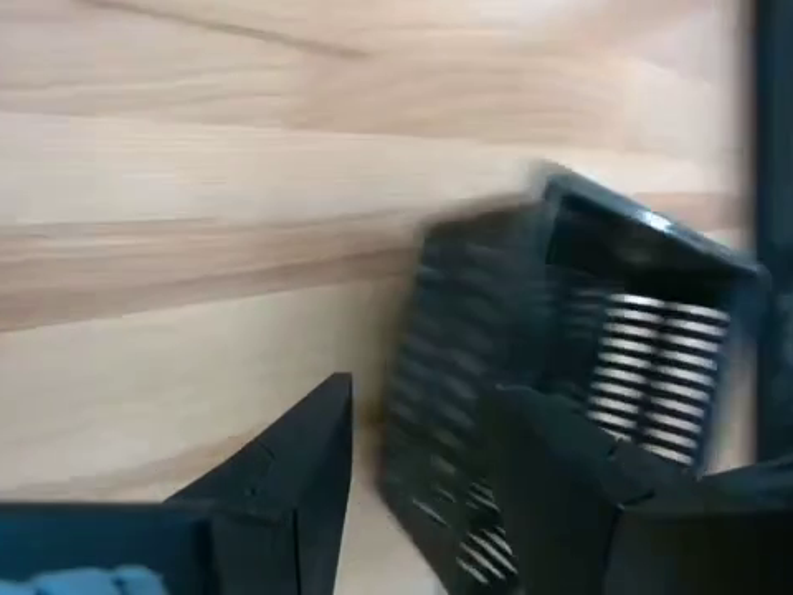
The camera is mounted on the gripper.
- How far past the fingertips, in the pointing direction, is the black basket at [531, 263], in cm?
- 4.5 cm
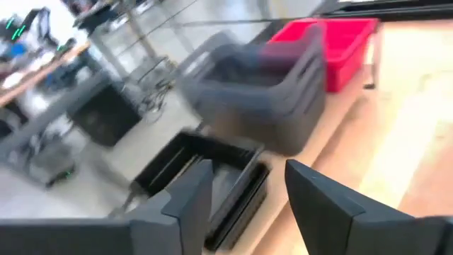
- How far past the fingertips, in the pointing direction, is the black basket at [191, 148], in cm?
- 24.7 cm
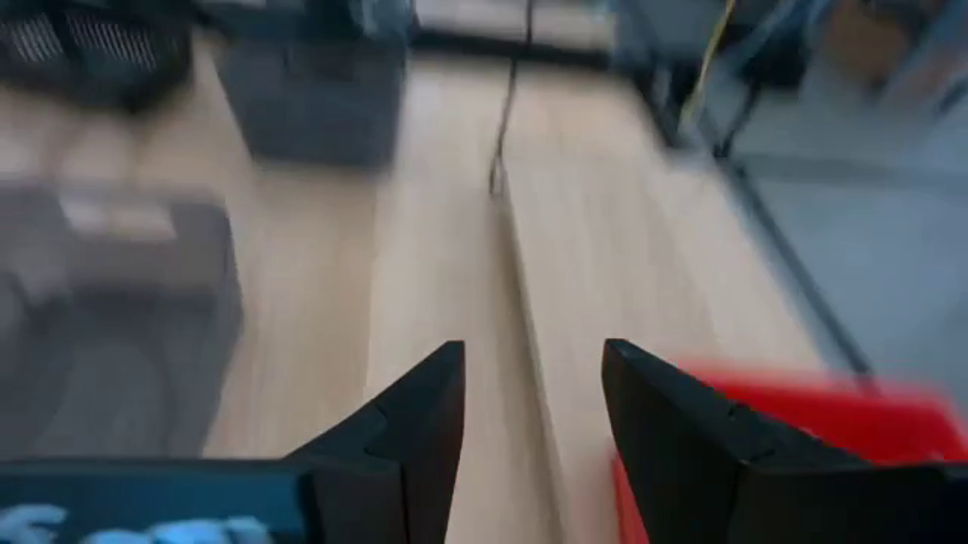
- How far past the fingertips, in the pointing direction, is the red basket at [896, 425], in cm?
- 9.4 cm
